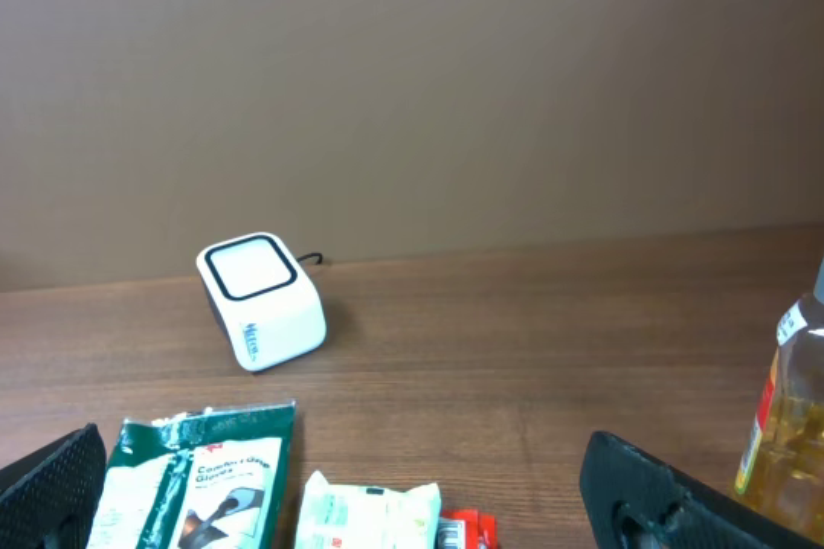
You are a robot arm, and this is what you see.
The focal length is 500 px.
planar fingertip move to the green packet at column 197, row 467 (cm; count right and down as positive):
[-9.8, 18.4]
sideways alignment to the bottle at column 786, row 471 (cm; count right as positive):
20.0
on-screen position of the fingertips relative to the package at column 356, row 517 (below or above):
above
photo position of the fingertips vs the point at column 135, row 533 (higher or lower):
higher
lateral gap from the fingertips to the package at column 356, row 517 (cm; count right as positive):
0.7
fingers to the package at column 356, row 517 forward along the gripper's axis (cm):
11.7
